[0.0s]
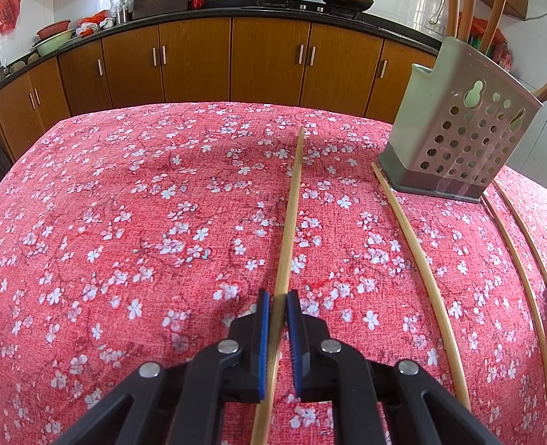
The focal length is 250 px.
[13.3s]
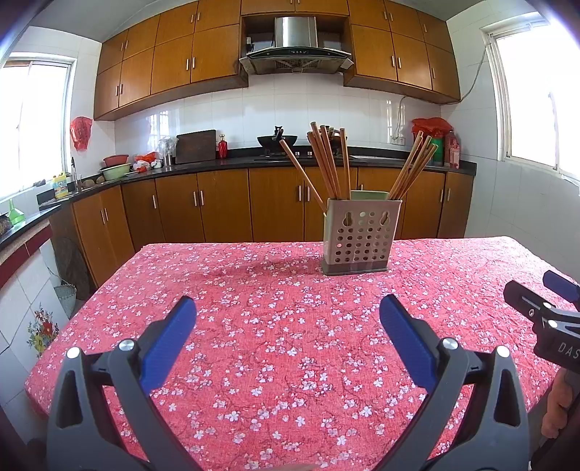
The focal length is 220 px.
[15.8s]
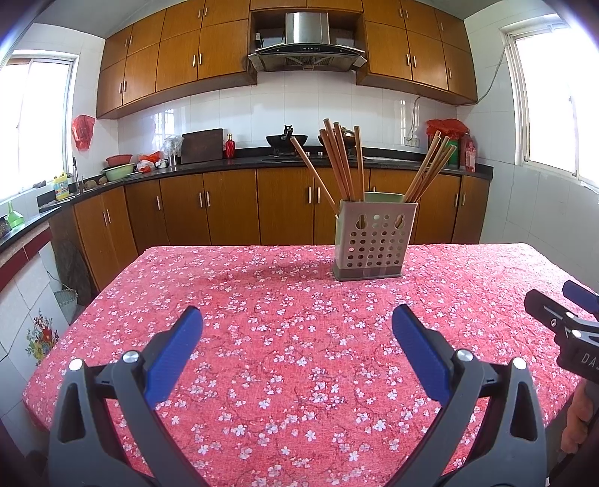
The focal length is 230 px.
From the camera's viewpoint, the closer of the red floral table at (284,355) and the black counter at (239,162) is the red floral table.
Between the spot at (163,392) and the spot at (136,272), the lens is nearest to the spot at (163,392).
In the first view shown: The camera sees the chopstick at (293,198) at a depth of 17.0 cm.
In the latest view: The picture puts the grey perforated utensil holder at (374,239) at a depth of 35.5 cm.
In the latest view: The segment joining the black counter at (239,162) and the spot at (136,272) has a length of 120.9 cm.
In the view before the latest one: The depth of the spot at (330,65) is 140.1 cm.
